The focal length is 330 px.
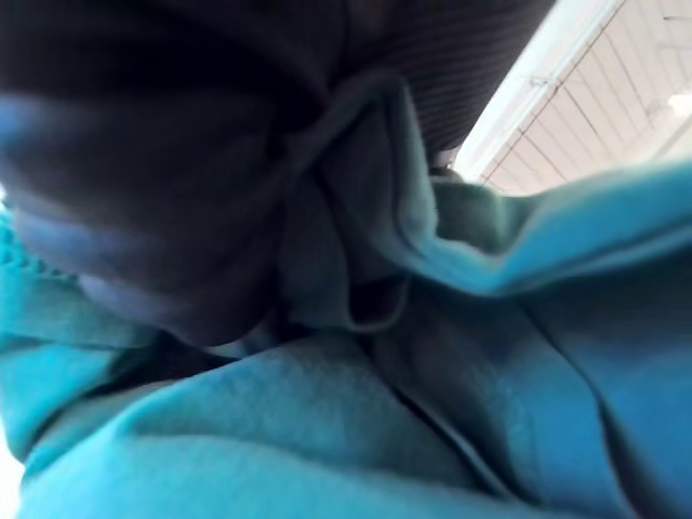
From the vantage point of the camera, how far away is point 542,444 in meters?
0.06

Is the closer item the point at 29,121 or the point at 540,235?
the point at 29,121

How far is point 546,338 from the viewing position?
0.230 feet

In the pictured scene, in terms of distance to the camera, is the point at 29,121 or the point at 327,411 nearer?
the point at 29,121

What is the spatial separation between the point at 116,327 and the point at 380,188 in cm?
6.8

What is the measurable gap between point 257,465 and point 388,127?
0.219 feet

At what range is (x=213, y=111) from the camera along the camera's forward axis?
1.80 inches

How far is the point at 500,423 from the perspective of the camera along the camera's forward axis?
0.221ft

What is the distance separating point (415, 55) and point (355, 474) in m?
0.09

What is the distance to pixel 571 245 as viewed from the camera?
64mm

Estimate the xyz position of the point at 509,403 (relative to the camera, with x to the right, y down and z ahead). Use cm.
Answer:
(3.5, 2.7, 6.8)

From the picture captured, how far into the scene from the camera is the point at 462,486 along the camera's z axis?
0.07 m

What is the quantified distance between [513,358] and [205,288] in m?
0.07

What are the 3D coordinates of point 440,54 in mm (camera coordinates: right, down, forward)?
(20, -43, 65)

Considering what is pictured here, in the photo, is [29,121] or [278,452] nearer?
[29,121]

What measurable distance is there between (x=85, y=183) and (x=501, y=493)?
9.0 cm

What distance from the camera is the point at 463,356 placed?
7.3cm

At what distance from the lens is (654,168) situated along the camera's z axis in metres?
0.06

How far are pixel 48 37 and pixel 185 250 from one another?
3.1cm

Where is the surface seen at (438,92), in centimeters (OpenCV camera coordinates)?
(2.3, -4.1, 7.4)

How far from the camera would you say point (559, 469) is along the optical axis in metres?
0.06
